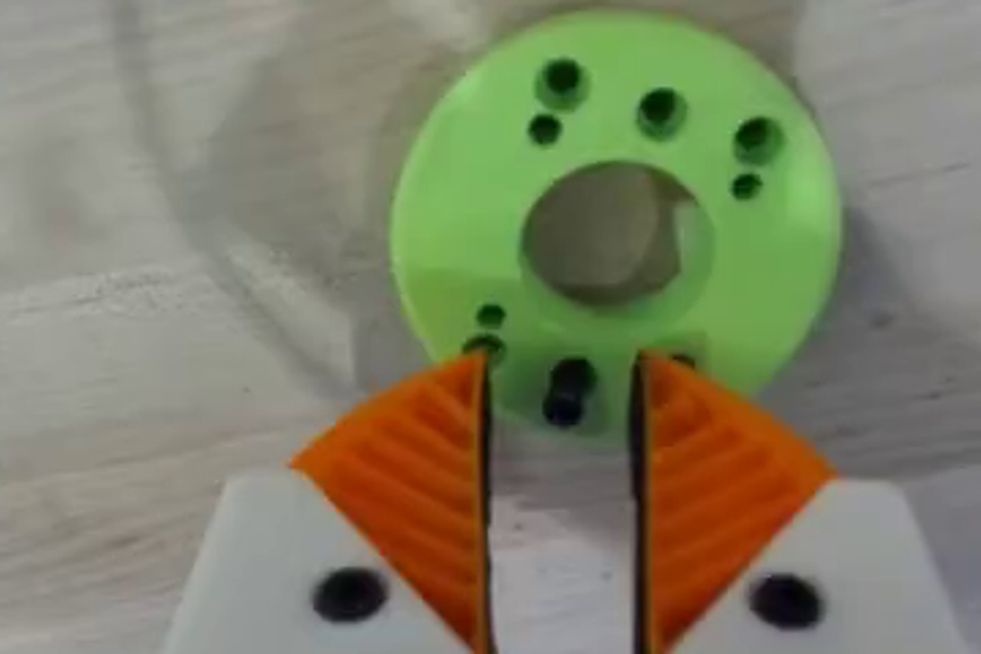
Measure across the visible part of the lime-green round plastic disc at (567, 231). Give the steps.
Actual span ≈ 8.7 cm
Edge pixels: (399, 284), (826, 150)
Span in the image = √((826 − 399)² + (284 − 150)²) = 448 px
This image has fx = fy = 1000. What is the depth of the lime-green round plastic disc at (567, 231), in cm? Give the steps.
Depth = focal length × actual span ÷ span in the image = 1000 × 8.7 ÷ 448 = 19.4 cm
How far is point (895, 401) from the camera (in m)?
0.23
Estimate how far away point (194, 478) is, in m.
0.24
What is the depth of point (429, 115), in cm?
20.5
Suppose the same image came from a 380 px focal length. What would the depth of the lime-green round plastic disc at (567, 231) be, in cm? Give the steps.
Depth = focal length × actual span ÷ span in the image = 380 × 8.7 ÷ 448 = 7.4 cm
